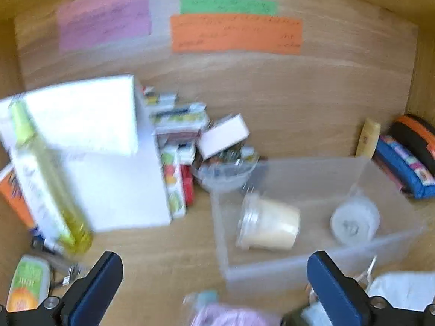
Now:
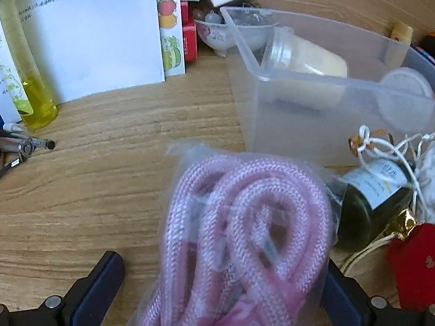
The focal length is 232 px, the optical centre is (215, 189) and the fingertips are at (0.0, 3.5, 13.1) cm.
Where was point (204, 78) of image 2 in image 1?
[200, 219]
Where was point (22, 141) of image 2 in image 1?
[69, 265]
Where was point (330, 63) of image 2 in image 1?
[286, 218]
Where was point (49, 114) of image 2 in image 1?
[86, 245]
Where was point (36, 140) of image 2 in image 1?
[79, 266]
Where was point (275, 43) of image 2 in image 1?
[246, 210]
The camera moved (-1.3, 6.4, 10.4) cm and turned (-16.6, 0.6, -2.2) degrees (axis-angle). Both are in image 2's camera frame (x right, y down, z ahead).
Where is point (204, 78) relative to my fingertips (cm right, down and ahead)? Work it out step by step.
In image 1: (200, 219)
Lens distortion: too large to triangulate
Depth by eye ≈ 22.3 cm
Right of the camera ≈ -1.1 cm
Down from the camera ≈ -11.7 cm
Offset = (right, down, depth) - fingertips = (-1.1, -11.7, 22.3) - (0.0, 3.5, 13.1) = (-1.1, -15.2, 9.2) cm
Would closing now pinch that exact spot? no
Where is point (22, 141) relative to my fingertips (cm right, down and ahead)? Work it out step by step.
In image 1: (69, 265)
Lens distortion: too large to triangulate
Depth by eye ≈ 16.2 cm
Right of the camera ≈ -18.6 cm
Down from the camera ≈ -4.6 cm
Offset = (right, down, depth) - fingertips = (-18.6, -4.6, 16.2) - (0.0, 3.5, 13.1) = (-18.6, -8.1, 3.1) cm
Would closing now pinch that exact spot? no
